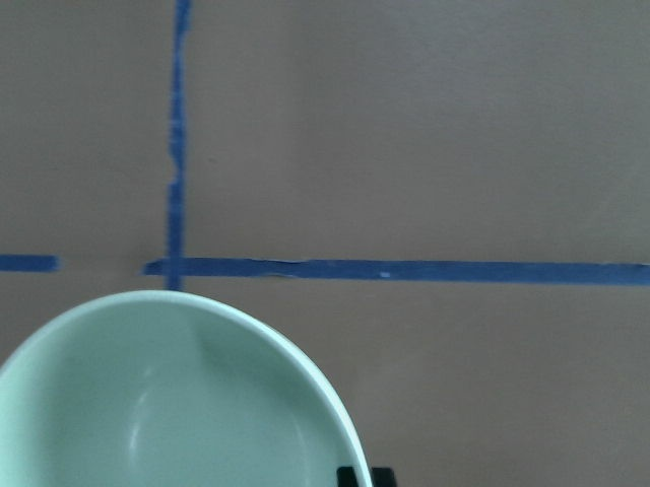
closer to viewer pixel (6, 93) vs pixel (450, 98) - pixel (450, 98)
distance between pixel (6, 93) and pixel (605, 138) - 0.335 m
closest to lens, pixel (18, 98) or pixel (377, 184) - pixel (377, 184)
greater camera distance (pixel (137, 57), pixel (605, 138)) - pixel (137, 57)
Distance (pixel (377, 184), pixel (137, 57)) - 0.158 m
